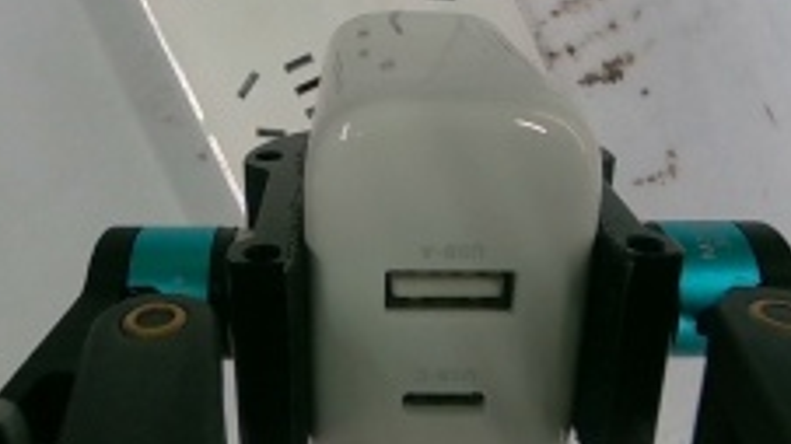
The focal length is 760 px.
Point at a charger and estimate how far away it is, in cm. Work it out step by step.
Location: (453, 155)
Opposite edges: (313, 262), (586, 262)
Apparent span = 586 - 313 = 273 px
True span ≈ 2.9 cm
Depth = focal length × true span / apparent span = 760 × 2.9 / 273 = 8.1 cm
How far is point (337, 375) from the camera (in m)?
0.085
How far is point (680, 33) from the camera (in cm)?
21.3
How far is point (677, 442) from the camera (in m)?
0.227
